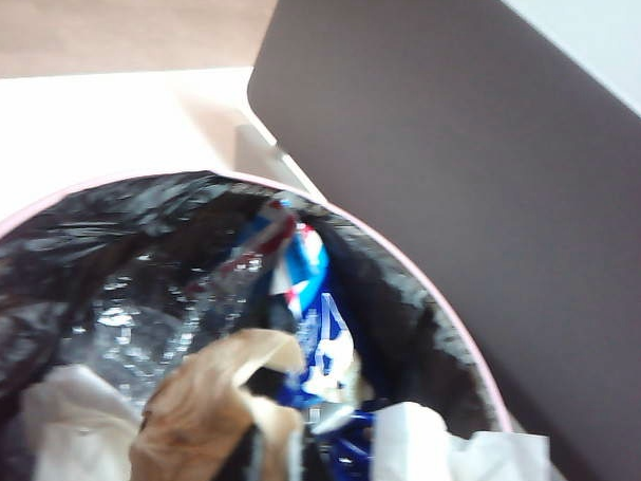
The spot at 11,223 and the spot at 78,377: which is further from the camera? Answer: the spot at 11,223
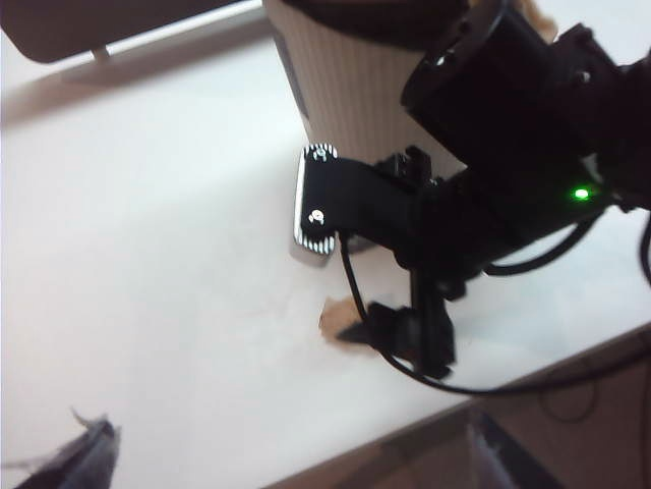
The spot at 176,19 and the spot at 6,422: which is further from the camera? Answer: the spot at 176,19
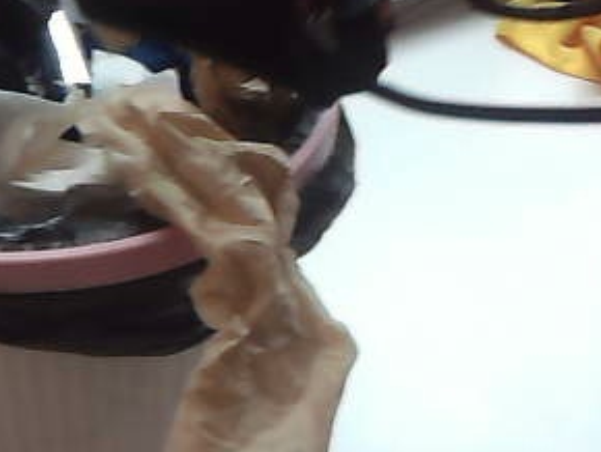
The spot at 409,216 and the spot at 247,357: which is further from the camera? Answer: the spot at 409,216
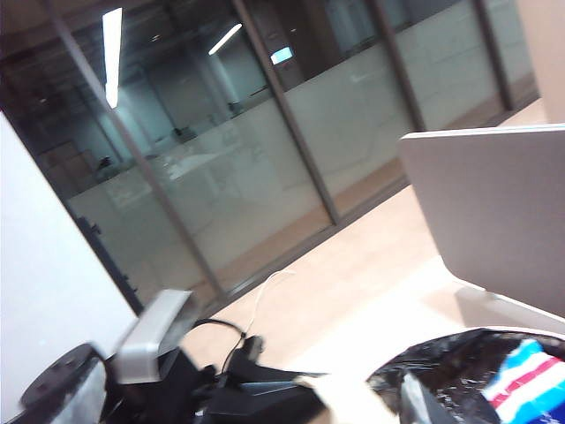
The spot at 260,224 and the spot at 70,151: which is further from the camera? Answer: the spot at 260,224
